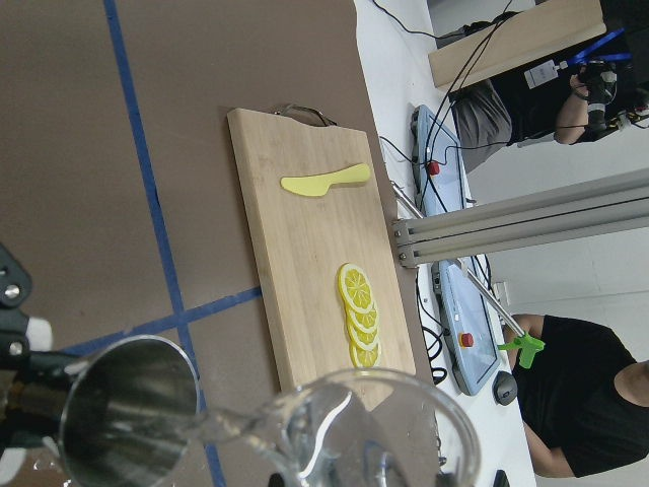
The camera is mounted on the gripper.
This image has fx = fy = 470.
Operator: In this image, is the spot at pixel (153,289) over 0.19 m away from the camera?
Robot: yes
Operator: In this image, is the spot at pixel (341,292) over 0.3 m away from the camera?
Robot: yes
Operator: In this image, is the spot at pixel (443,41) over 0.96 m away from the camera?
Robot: yes
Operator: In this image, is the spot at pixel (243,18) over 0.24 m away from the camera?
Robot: yes
